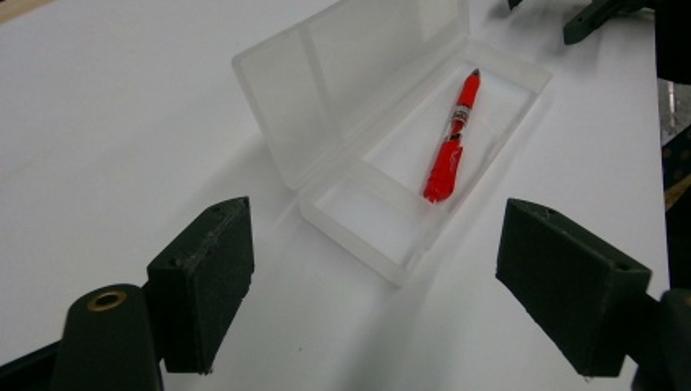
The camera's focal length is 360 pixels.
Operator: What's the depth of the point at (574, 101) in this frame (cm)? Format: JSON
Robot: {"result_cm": 28.3}
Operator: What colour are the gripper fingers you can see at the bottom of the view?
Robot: Black or very dark green
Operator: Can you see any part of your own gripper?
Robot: Yes, both fingers are visible.
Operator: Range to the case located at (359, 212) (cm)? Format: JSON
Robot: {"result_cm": 20.9}
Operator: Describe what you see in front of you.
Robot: A red pen lies inside an open, translucent plastic case on a white table, with two dark gripper fingers on either side in the foreground.
